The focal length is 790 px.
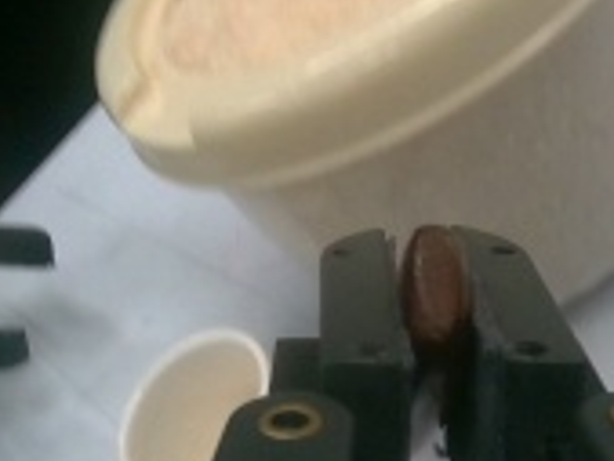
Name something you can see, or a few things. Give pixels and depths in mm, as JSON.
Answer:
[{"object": "tub", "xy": [452, 70], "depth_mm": 191}]

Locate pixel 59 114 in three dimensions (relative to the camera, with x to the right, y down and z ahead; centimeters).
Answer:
(-38.2, -18.0, 125.3)

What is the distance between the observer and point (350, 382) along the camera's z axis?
0.078 metres

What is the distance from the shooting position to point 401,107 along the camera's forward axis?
0.642 ft

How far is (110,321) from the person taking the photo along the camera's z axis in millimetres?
457

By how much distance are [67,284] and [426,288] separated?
0.446 meters

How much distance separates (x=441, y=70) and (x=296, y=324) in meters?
0.203

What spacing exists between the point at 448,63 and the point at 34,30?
1138 mm

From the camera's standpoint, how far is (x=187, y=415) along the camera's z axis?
30.0 centimetres

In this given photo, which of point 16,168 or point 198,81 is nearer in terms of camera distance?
point 198,81

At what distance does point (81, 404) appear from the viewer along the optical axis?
425 millimetres

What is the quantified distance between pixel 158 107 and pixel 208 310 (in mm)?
189

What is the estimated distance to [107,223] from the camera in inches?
20.79

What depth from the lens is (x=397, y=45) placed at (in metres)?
0.191

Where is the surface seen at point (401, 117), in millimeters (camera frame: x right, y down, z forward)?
(24, -28, 197)

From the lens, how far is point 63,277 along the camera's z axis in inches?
20.21

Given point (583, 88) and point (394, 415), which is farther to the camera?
point (583, 88)
